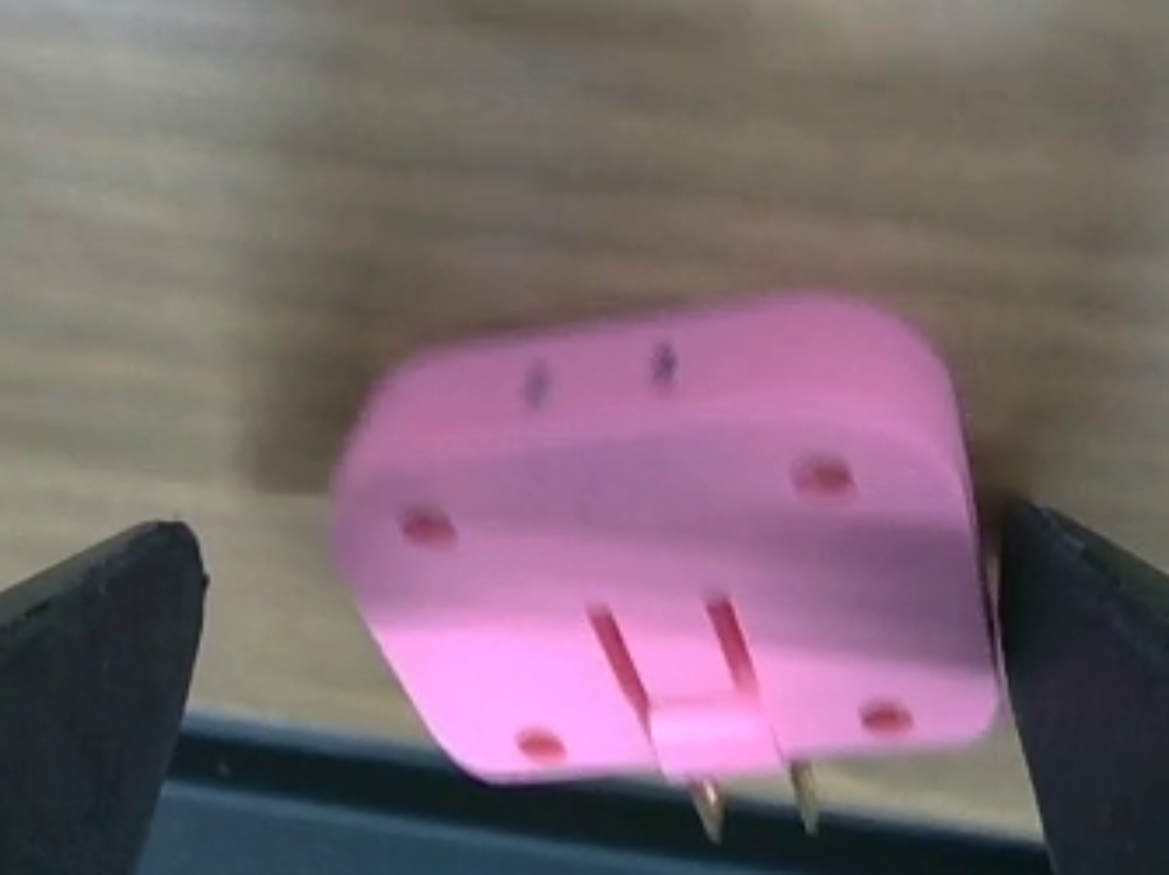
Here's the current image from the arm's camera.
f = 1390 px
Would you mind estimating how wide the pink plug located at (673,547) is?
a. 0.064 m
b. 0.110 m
a. 0.064 m
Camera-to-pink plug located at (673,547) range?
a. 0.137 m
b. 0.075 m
a. 0.137 m
